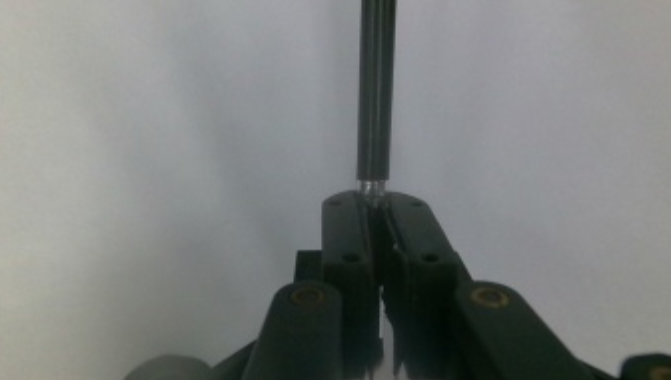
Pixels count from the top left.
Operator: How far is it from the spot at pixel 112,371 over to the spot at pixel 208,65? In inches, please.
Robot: 4
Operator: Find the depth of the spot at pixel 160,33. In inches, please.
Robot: 5
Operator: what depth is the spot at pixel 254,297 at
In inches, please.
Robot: 5
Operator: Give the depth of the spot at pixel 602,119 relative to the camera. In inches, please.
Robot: 5
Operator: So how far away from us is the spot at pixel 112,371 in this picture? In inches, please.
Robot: 5
